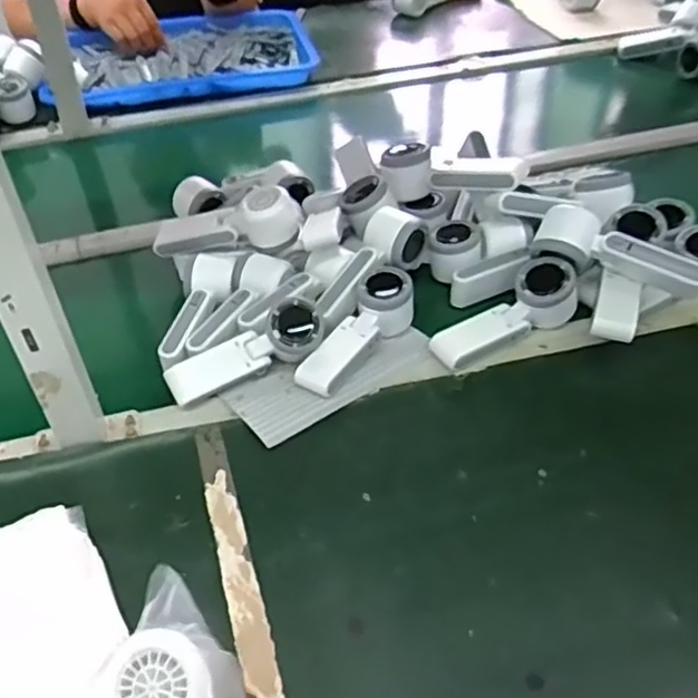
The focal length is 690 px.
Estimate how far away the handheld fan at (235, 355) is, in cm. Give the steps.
Opposite edges: (176, 402), (321, 315)
Physical size ≈ 16.8 cm
Size in pixels = √((321 - 176)² + (402 - 315)²) = 169 px
Depth = focal length × physical size / size in pixels = 690 × 16.8 / 169 = 68.6 cm
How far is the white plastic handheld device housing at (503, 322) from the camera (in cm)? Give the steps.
Opposite edges: (447, 368), (574, 268)
Physical size ≈ 16.6 cm
Size in pixels = √((574 - 447)² + (368 - 268)²) = 162 px
Depth = focal length × physical size / size in pixels = 690 × 16.6 / 162 = 70.7 cm
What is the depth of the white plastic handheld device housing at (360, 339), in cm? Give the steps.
Opposite edges: (407, 273), (315, 394)
Physical size ≈ 15.6 cm
Size in pixels = √((407 - 315)² + (394 - 273)²) = 152 px
Depth = focal length × physical size / size in pixels = 690 × 15.6 / 152 = 70.8 cm
